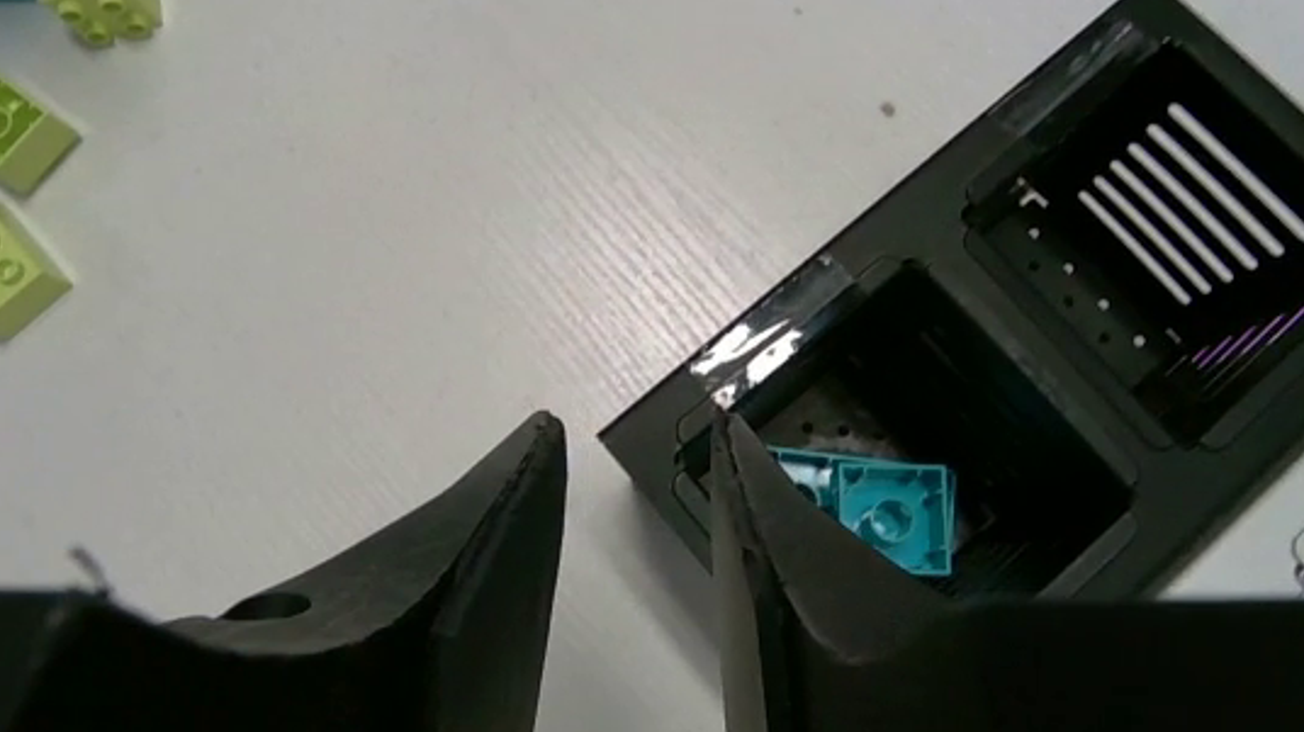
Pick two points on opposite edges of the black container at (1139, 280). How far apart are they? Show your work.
True span: about 10.7 cm
Edge pixels: (895, 190), (1194, 549)
Apparent span = sqrt((1194 - 895)^2 + (549 - 190)^2) = 467 px
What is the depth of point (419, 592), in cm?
8.0
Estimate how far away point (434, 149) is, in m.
0.377
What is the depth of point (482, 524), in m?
0.098
